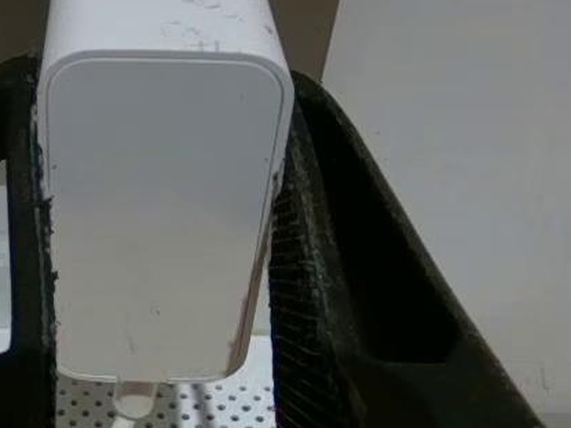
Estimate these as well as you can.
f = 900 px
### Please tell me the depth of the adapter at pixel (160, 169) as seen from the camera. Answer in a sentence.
From where the picture was taken, the adapter at pixel (160, 169) is about 10.9 centimetres away.

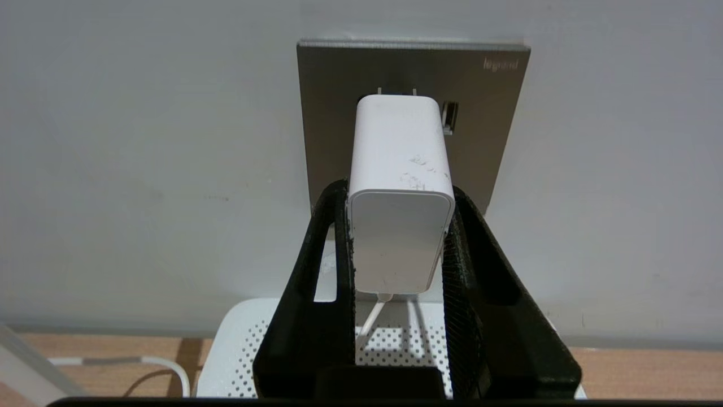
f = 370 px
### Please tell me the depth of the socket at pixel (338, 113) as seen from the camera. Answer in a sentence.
From where the picture was taken, the socket at pixel (338, 113) is about 14.6 centimetres away.

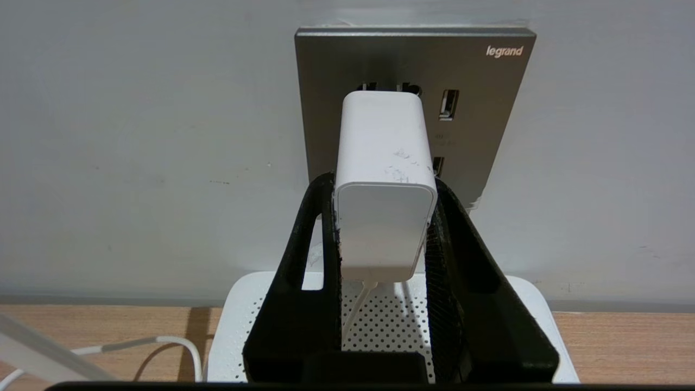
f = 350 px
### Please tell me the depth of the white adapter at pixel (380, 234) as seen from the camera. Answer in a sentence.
From where the picture was taken, the white adapter at pixel (380, 234) is about 11.7 centimetres away.

